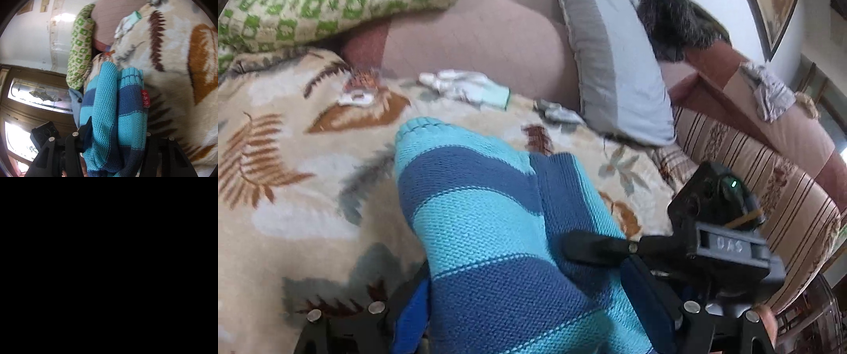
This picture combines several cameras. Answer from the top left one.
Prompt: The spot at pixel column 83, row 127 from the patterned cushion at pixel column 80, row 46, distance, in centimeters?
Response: 45 centimeters

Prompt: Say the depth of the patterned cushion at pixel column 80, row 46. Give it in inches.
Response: The depth is 15 inches.

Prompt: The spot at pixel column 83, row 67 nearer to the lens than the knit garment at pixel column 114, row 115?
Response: nope

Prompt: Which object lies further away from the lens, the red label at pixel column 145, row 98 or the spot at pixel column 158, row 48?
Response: The spot at pixel column 158, row 48 is further.

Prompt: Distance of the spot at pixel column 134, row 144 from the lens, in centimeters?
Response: About 7 centimeters.

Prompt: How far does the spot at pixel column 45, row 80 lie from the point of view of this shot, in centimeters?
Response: About 101 centimeters from the camera.

